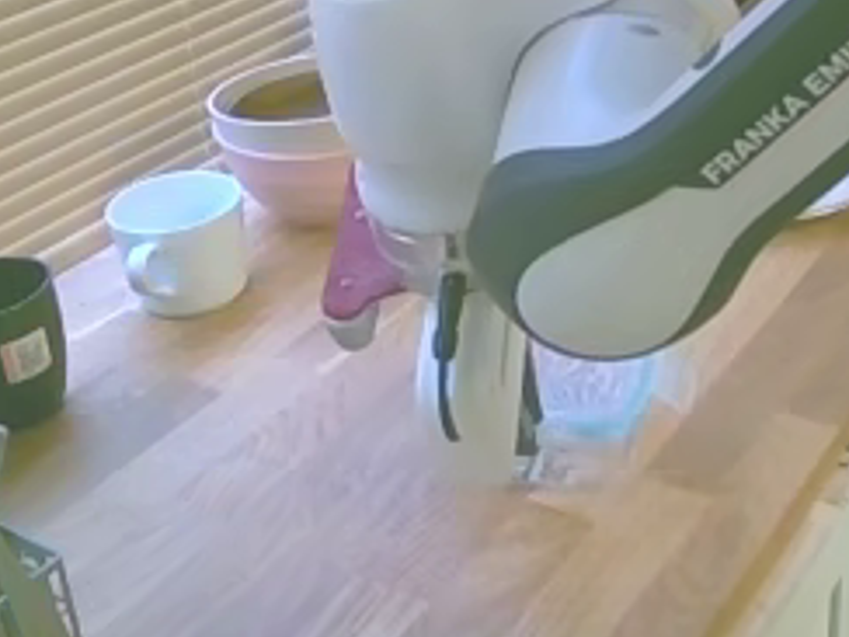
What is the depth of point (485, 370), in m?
0.607
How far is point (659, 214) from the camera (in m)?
0.466
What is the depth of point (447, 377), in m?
0.596
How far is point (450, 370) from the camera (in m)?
0.599
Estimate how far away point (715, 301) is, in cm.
49.5
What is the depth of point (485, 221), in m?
0.496
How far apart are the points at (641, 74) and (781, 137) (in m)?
0.082
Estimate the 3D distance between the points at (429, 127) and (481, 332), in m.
0.113
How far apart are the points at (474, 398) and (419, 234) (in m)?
0.077
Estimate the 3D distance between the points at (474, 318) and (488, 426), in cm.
4.9
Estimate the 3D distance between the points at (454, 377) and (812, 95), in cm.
23.9
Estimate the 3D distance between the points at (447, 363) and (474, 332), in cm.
3.2
